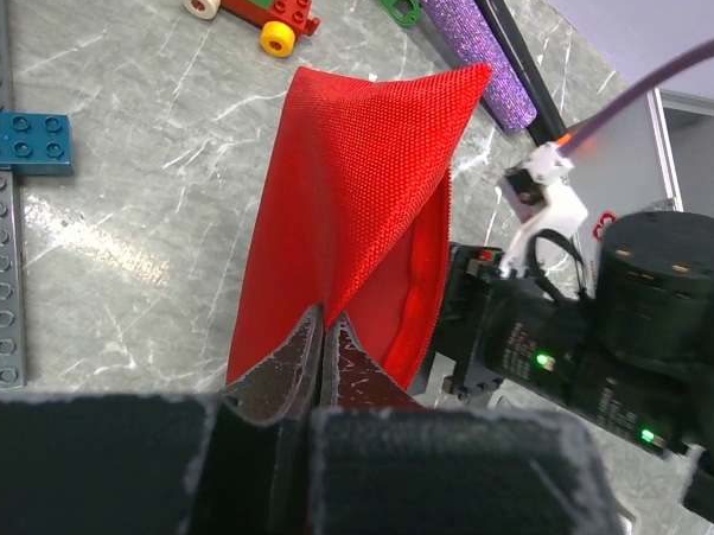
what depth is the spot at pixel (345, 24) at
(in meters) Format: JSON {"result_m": 0.429}
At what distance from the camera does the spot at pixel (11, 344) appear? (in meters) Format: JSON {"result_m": 0.255}
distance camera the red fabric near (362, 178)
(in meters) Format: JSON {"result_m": 0.132}
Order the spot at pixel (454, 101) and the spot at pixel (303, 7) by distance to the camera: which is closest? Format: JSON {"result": "spot at pixel (454, 101)"}
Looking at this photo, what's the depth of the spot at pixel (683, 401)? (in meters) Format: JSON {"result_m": 0.214}
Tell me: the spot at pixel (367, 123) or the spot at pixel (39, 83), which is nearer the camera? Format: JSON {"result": "spot at pixel (367, 123)"}
